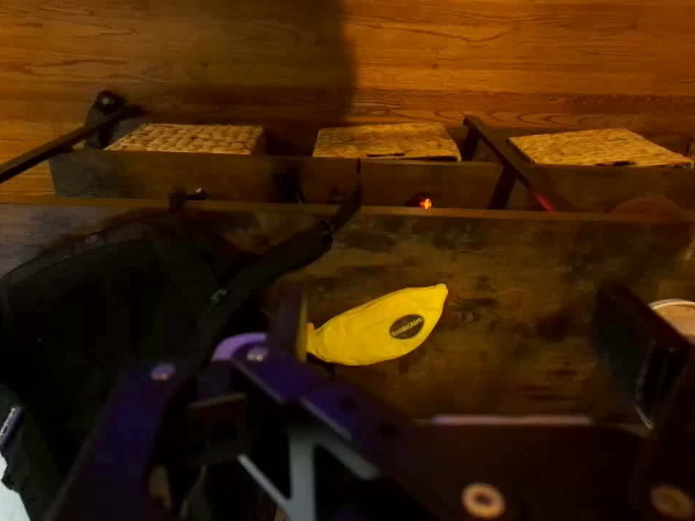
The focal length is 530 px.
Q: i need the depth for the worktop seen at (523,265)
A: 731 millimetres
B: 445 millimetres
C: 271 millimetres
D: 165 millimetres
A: A: 731 millimetres
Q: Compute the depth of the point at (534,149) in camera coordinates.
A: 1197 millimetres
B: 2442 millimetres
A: A: 1197 millimetres
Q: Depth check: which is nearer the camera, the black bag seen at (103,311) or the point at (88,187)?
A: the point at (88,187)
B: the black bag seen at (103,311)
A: B: the black bag seen at (103,311)
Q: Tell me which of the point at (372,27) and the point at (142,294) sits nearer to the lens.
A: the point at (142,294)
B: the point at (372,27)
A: A: the point at (142,294)
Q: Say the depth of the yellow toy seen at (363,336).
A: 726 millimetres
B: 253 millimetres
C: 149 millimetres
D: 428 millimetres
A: A: 726 millimetres
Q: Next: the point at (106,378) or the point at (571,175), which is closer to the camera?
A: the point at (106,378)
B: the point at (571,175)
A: A: the point at (106,378)
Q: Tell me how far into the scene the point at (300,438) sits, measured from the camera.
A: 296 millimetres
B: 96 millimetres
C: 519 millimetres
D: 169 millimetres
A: B: 96 millimetres
